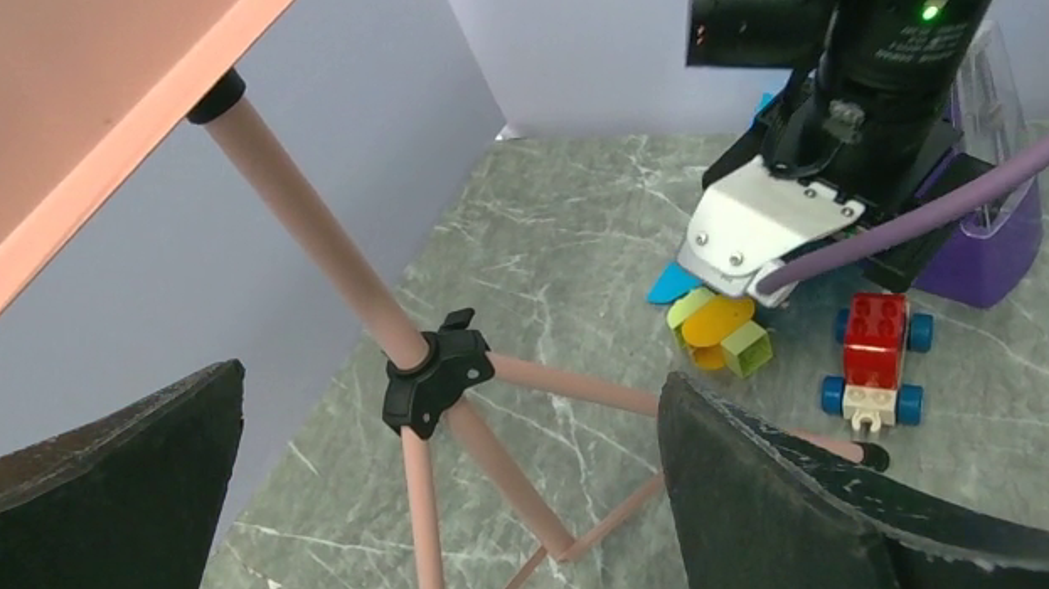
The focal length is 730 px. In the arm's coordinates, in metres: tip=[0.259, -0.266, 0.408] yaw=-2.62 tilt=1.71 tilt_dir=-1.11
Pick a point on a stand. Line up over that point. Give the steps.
Stand: at (441, 360)
Going straight down, the gripper lands: below the image
Gap right in the image ~ -0.071 m
Gap up in the image ~ 0.141 m
Image right, in the arm's axes = (cos(yaw), sin(yaw)) = (cos(-2.62), sin(-2.62)) = (-0.867, -0.498)
Image up, in the arm's axes = (-sin(yaw), cos(yaw)) = (0.498, -0.867)
Move = gap right * image right + gap up * image up = -0.071 * (-0.867, -0.498) + 0.141 * (0.498, -0.867) = (0.132, -0.087) m
New position = tip + move = (0.259, -0.266) + (0.132, -0.087) = (0.391, -0.353) m
Distance to move = sqrt(0.132**2 + (-0.087)**2) = 0.158 m
Lined up already (within 0.02 m)? 0.158 >= 0.02, so no
